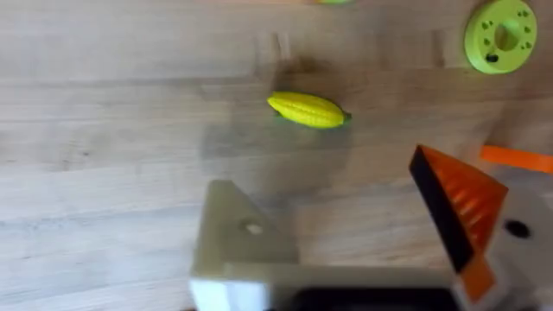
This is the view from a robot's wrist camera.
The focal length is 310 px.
Point <201, 59> is at a depth of 36.0 centimeters.
For point <467, 58> versus point <43, 34>, the deeper object is point <467, 58>.
Point <181, 209> sits 35.8 centimeters from the camera.
The camera is separated from point <80, 286> by 34.3 centimeters.
Measured from the camera, point <118, 193> is 34.4 centimeters away.
Point <291, 100> is at a depth of 35.0 centimeters.
